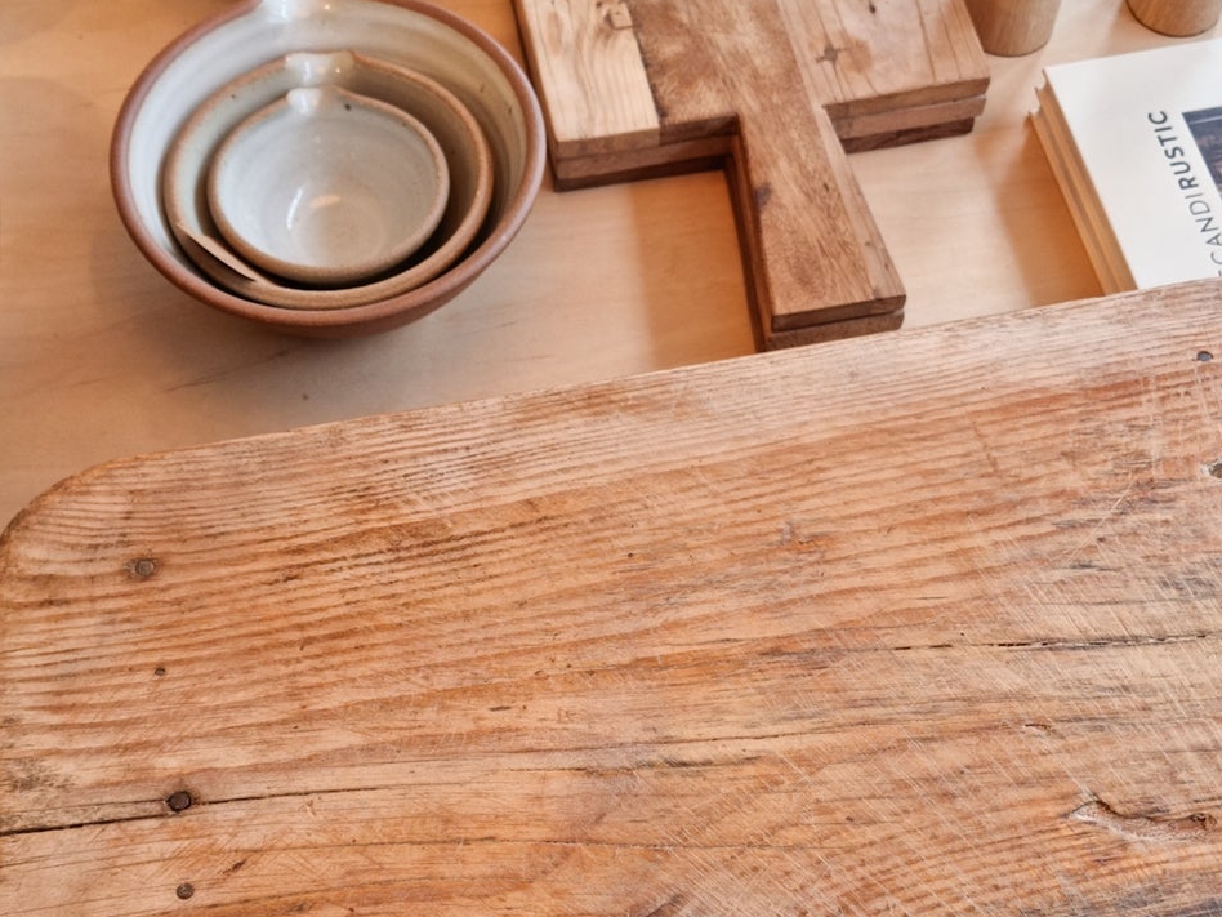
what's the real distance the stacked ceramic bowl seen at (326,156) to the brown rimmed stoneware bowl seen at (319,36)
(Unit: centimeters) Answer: 6
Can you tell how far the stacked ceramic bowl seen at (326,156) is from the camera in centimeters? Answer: 125
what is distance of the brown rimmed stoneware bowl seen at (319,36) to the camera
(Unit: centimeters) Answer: 124
